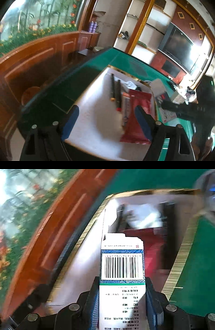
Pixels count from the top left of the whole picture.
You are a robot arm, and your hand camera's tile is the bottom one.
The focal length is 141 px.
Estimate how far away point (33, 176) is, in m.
0.835
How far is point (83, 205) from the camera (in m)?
1.102
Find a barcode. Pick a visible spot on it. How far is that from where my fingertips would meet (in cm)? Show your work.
Where the fingertips would meet: pixel (122, 282), depth ≈ 12.9 cm
Barcode: pixel (122, 269), depth ≈ 10.8 cm
Forward = object depth − fingertip depth = 10.8 − 12.9 = -2.1 cm
Right of the fingertips ≈ 0.0 cm
Down from the fingertips ≈ -1.6 cm
Straight-line distance = √(forward² + right² + down²) = √((-2.1)² + 0.0² + (-1.6)²) = 2.6 cm
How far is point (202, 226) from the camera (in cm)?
20.1
